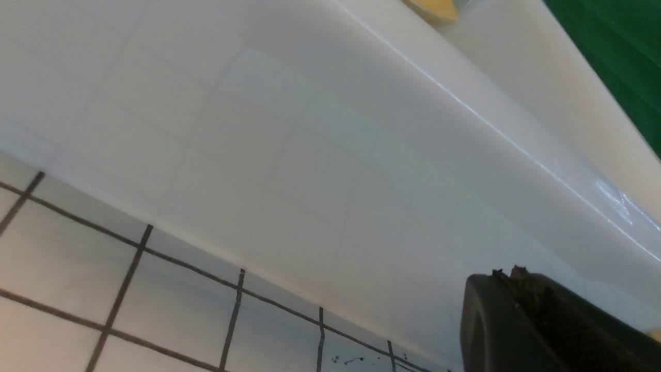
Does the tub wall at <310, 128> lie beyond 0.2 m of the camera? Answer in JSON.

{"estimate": false}

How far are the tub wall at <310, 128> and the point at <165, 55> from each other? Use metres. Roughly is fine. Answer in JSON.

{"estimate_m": 0.05}

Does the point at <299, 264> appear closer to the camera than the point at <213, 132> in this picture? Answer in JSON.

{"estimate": false}

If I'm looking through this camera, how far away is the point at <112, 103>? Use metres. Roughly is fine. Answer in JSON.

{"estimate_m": 0.17}

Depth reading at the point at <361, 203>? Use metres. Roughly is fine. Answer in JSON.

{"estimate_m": 0.19}

